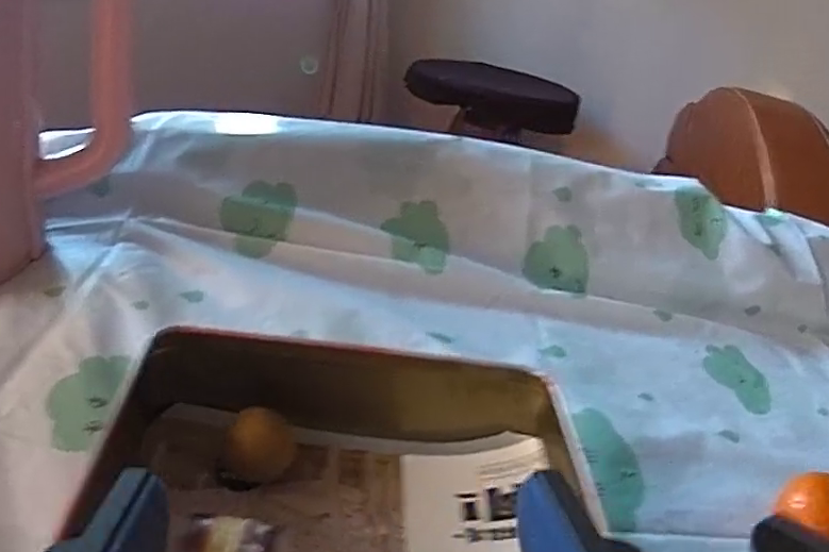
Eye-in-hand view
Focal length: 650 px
In the image, going from the metal tray located at (x=338, y=354) to the small yellow-brown fruit located at (x=260, y=438), is the direction up or down?
Answer:
down
Assess: is the small yellow-brown fruit located at (x=260, y=438) narrow enough for a finger spread of 1cm? Answer yes or no.
Answer:
no
